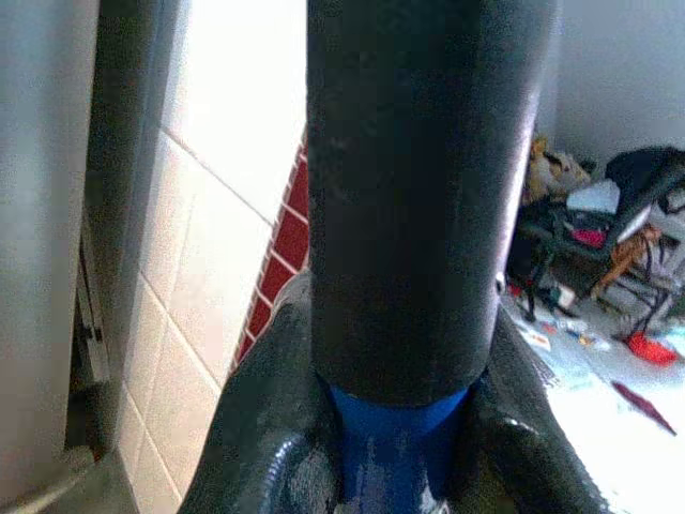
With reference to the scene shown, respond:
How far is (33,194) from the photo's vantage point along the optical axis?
52.6 centimetres

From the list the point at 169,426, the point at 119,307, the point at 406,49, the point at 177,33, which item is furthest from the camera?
the point at 119,307

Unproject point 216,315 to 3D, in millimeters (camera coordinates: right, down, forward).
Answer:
(-155, 79, 538)

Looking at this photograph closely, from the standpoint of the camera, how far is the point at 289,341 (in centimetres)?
6.6

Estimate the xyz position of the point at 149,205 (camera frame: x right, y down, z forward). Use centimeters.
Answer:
(-29.6, -7.1, 66.7)

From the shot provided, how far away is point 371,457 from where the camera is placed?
6.3 cm

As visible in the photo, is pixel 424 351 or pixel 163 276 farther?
pixel 163 276

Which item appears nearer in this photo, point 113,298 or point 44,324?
point 44,324

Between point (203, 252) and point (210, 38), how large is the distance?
0.26 meters

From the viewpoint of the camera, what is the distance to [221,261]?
1.720 feet

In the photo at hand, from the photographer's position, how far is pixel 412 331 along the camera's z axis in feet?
0.17

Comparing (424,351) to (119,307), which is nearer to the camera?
(424,351)

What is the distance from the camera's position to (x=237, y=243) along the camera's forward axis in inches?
19.52

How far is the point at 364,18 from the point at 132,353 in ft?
2.74

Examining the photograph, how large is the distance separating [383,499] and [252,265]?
0.42m

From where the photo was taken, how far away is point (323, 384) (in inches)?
2.39

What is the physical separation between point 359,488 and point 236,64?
486 mm

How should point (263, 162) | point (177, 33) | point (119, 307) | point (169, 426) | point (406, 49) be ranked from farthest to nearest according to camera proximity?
point (119, 307) → point (169, 426) → point (177, 33) → point (263, 162) → point (406, 49)

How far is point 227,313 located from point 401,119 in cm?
49.7

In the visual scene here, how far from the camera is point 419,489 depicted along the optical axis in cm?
6.7

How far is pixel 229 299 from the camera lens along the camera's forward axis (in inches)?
20.22

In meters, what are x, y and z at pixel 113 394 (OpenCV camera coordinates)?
(-0.446, 0.281, 0.849)

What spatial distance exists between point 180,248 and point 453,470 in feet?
1.93
